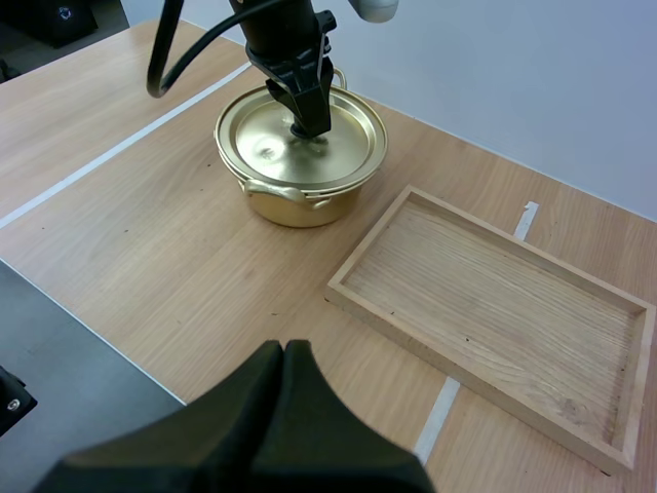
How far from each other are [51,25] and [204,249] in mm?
2073

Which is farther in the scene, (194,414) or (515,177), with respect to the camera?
(515,177)

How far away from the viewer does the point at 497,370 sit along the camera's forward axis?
33.1 cm

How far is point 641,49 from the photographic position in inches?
14.39

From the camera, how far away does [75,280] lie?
0.363 meters

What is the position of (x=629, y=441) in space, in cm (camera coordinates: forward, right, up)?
(28.9, 21.9, -14.0)

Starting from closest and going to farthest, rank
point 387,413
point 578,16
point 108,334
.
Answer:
point 387,413 → point 108,334 → point 578,16

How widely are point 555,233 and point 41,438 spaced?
1159mm

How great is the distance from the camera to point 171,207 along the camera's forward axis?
42.3cm

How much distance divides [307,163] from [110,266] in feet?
0.691

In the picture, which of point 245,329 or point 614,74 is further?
point 614,74

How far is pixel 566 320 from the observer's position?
364mm

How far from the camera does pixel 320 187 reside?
1.165 feet

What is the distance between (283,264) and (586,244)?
1.082 feet

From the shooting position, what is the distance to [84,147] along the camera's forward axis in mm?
468

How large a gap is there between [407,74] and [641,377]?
0.412 meters

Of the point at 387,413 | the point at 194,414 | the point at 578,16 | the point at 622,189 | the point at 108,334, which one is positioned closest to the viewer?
the point at 194,414

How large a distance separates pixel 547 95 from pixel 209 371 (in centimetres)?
44.7

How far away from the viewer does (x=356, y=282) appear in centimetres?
37.2

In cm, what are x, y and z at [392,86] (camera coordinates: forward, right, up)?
(53.6, 8.3, 22.2)

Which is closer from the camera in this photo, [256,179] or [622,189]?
[256,179]

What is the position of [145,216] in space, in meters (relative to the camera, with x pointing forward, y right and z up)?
(0.413, -0.194, 0.036)

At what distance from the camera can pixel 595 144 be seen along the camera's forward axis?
441 millimetres
